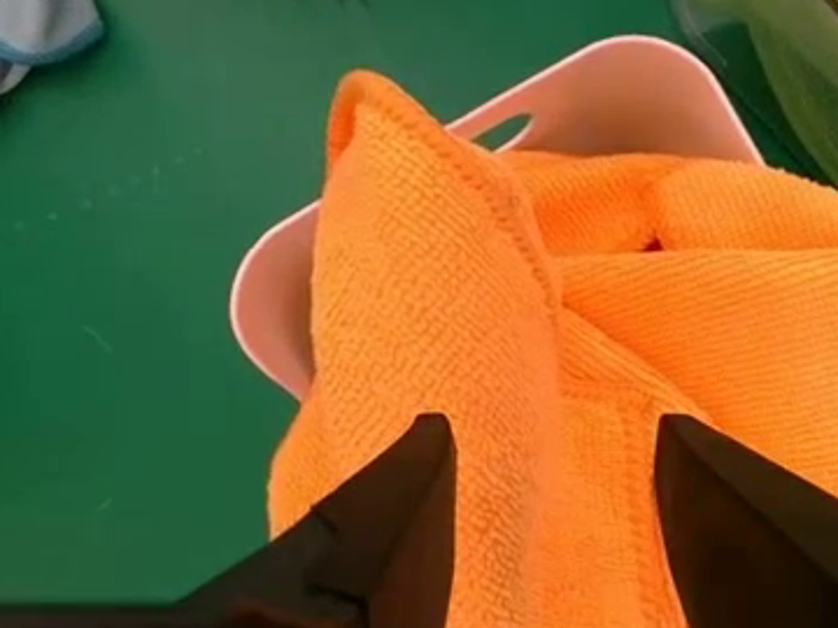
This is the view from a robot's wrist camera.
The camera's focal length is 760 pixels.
- Would turning the camera to the right make the bunched orange towel seen at (764,312) drift toward the edge of the frame?
a. yes
b. no
- b.
- To find the bunched orange towel seen at (764,312) in a copy of this photo rotated 180 degrees, should you look on the left or right?
a. right
b. left
- b.
- If the image were flipped top to bottom before planning, on which side, right or left, would the white tray seen at (615,103) appear?
a. right
b. left
- a.
